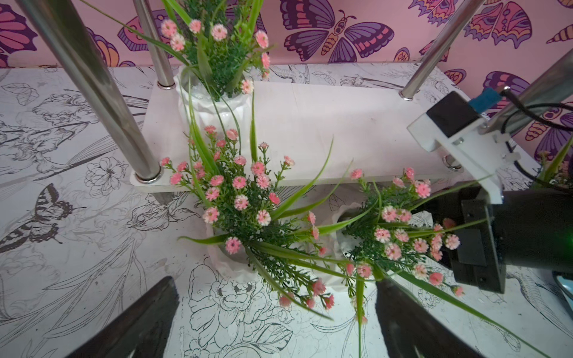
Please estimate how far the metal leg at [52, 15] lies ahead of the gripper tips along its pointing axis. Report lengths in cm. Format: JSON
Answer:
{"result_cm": 7.2}
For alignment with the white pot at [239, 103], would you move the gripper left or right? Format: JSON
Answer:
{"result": "left"}
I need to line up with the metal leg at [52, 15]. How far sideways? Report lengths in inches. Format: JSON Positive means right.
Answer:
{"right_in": -4.8}
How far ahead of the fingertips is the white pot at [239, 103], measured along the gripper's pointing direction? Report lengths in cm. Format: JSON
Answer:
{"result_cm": 16.3}
